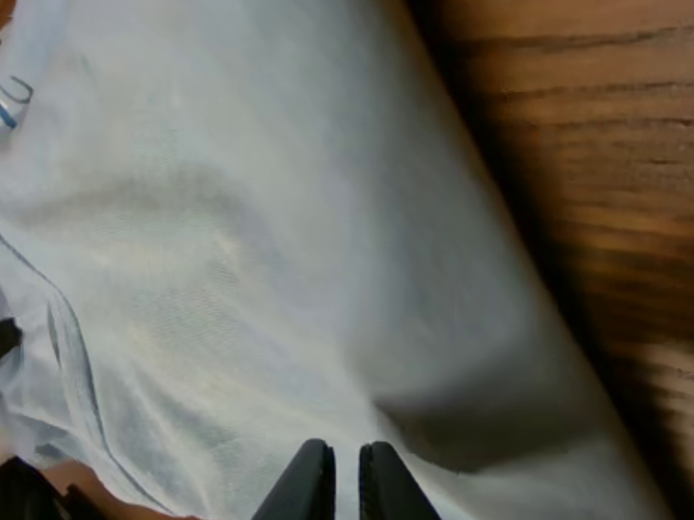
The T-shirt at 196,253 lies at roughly 146 millimeters from the camera.
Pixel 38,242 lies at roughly 215 millimeters from the camera.
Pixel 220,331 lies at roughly 154 millimeters from the camera.
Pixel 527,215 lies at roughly 97 millimeters from the camera.
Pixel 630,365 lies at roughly 95 millimeters from the camera.
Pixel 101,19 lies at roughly 131 millimeters from the camera.
